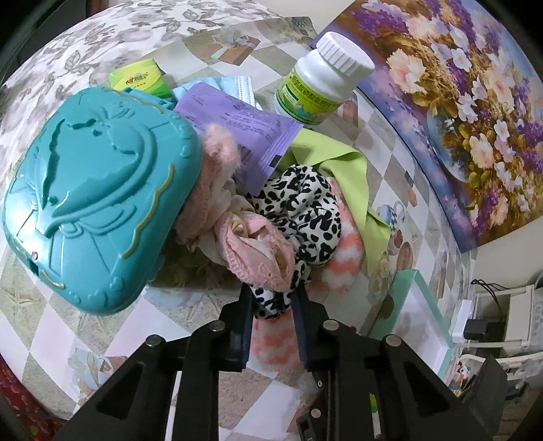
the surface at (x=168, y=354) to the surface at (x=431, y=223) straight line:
40.0 cm
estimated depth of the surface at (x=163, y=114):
6.0 cm
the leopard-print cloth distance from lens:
11.8 cm
